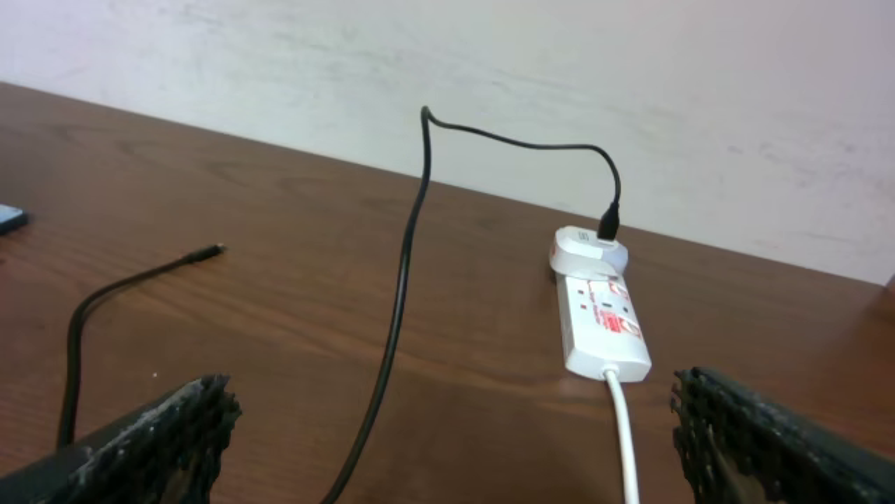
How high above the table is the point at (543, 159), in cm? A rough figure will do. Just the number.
6

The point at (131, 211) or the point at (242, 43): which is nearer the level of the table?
point at (131, 211)

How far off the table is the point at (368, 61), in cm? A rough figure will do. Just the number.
14

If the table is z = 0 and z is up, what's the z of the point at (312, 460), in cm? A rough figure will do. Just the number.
0

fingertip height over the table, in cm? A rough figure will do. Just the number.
16

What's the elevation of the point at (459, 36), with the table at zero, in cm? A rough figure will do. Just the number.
18

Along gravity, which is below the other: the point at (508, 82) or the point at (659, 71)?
point at (508, 82)

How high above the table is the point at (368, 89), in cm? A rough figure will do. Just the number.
10

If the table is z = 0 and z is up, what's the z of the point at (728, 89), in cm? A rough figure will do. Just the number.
19

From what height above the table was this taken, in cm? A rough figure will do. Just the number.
24

